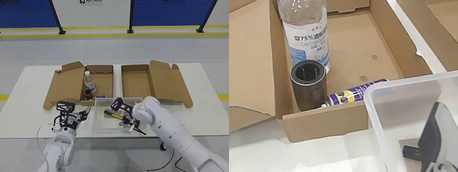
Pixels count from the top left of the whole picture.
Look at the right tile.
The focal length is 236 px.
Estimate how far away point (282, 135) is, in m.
0.353
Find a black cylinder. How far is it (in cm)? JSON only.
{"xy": [308, 84], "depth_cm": 31.6}
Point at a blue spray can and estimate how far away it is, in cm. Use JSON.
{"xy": [352, 95], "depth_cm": 33.0}
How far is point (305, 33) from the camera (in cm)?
32.9
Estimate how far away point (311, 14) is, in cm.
31.5
